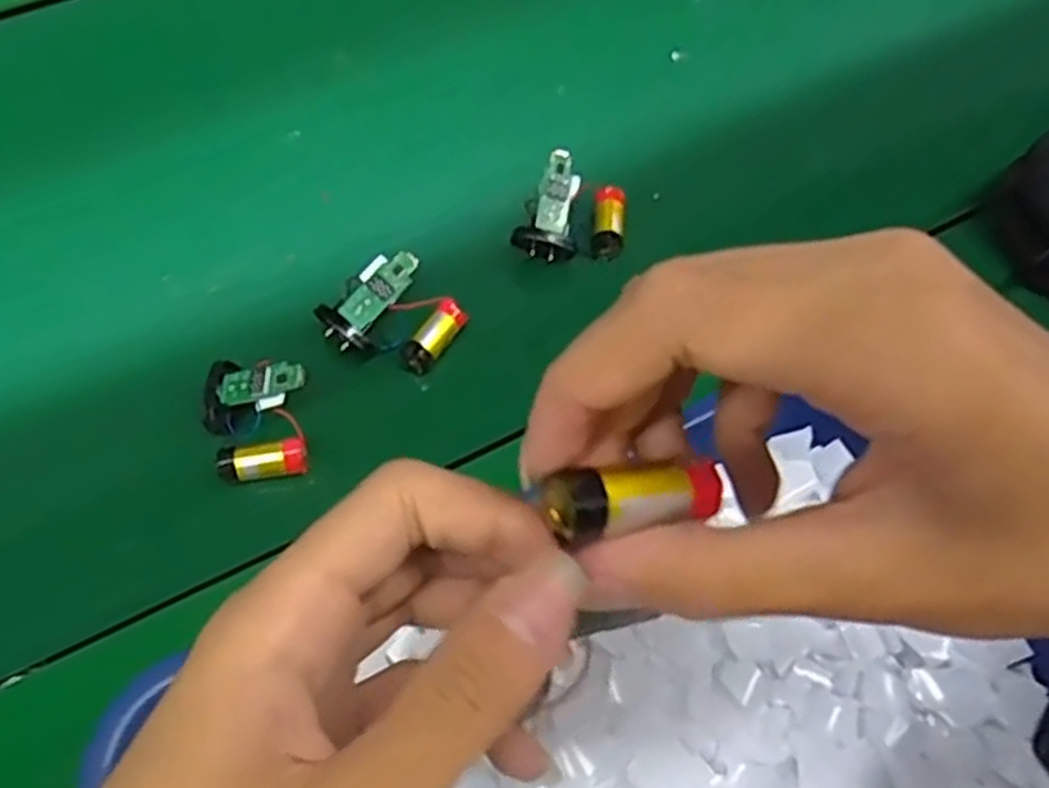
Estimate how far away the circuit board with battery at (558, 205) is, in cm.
43.6
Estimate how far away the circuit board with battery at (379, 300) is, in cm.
41.2
